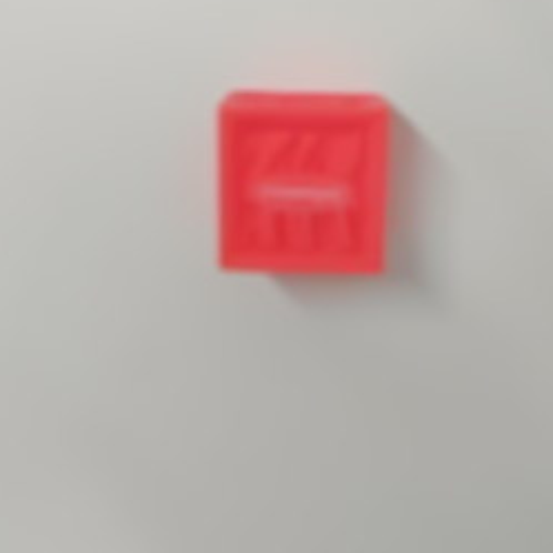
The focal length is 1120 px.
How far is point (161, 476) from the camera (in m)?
0.43
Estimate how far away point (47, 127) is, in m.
0.40
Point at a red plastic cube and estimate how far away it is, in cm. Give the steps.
Location: (303, 154)
Edge pixels: (220, 183), (385, 183)
Span in the image = 385 − 220 = 165 px
Physical span ≈ 5.2 cm
Distance from the camera = focal length × physical span / span in the image = 1120 × 5.2 / 165 = 35.3 cm
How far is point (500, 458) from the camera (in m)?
0.43
